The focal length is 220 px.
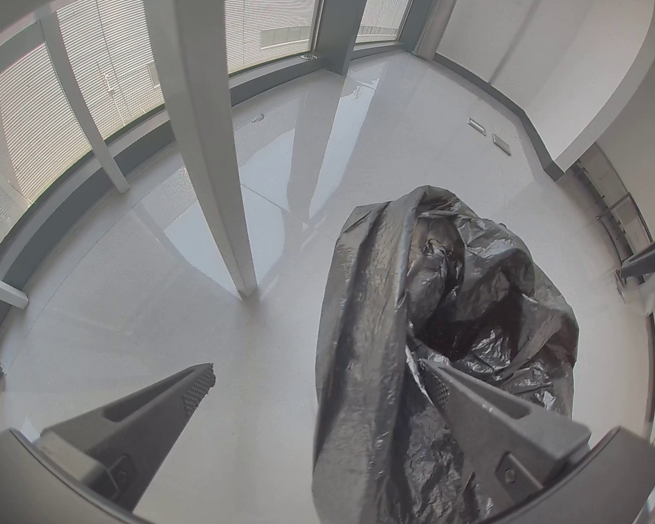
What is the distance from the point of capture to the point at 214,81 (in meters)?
0.08

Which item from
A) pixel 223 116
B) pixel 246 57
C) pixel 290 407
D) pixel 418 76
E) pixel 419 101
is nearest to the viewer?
pixel 223 116

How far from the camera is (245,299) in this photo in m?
0.33

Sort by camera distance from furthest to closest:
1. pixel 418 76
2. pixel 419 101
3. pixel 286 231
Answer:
pixel 418 76 → pixel 419 101 → pixel 286 231

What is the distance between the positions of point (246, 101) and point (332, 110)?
27.3cm

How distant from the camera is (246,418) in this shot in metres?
0.26

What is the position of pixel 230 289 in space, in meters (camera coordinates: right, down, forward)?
(-0.153, 0.043, 0.327)

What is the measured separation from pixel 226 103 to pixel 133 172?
48.3 centimetres

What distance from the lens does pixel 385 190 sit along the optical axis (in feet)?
1.67

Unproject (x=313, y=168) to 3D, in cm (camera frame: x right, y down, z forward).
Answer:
(-3.1, -21.6, 48.6)

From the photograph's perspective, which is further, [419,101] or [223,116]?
[419,101]

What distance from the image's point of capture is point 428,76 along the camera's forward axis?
1.18 meters

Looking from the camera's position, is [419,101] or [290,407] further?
[419,101]

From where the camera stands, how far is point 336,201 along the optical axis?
0.46m

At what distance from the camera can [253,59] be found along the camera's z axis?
1.830ft

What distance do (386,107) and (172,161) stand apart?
76.3 centimetres

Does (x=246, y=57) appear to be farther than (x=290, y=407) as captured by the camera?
Yes

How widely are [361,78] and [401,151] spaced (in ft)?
1.88

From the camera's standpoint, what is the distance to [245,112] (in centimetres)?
53.6

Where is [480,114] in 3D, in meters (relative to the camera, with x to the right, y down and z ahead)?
(0.998, -0.923, 1.085)

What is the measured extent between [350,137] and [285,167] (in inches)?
9.43

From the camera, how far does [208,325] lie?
29.5 cm

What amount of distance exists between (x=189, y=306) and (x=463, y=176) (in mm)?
822
